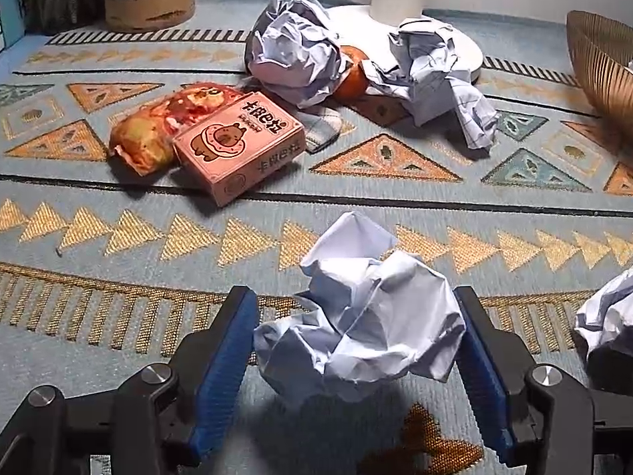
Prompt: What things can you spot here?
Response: Crumpled white paper, a pink box with a cartoon animal, a red and yellow packet, something round and orange, a white base, a ribbed brown bowl-like object, a patterned cloth and gripper jaws.

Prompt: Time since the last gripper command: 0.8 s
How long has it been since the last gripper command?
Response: 0.8 s

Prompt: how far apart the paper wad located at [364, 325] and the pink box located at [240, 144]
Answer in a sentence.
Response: The distance is about 0.127 m.

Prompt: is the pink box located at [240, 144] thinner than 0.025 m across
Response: No

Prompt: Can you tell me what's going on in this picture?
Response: A gripper with blue-lined jaws is positioned around a crumpled ball of white paper over a patterned blue cloth, with a pink box and other items behind it.

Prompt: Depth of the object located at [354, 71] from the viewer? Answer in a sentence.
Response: Its depth is about 0.256 m.

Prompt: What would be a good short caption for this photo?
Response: Gripper around a crumpled paper ball

